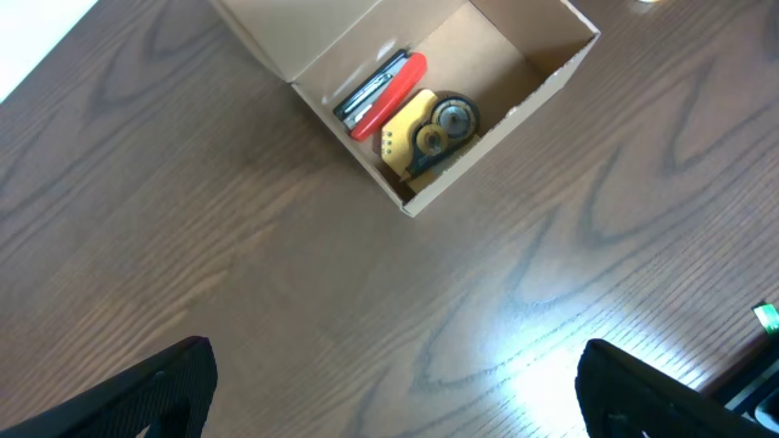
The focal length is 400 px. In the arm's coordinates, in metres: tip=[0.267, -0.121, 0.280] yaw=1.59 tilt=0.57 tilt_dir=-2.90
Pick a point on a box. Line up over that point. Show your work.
Box: pixel (504, 48)
Where the gripper would land: (433, 284)
Offset right in the image ≈ 0.070 m
Offset up in the image ≈ 0.231 m
Image right, in the arm's axes = (cos(yaw), sin(yaw)) = (cos(1.59), sin(1.59)) = (-0.019, 1.000)
Image up, in the arm's axes = (-sin(yaw), cos(yaw)) = (-1.000, -0.019)
Move = offset right × image right + offset up × image up = 0.070 × (-0.019, 1.000) + 0.231 × (-1.000, -0.019) = (-0.232, 0.066) m
Goal = tip + move = (0.267, -0.121) + (-0.232, 0.066) = (0.035, -0.055) m
Length of the move = √((-0.232)² + 0.066²) = 0.241 m
Lined up before moving (within 0.02 m)? 0.241 ≥ 0.02, so no
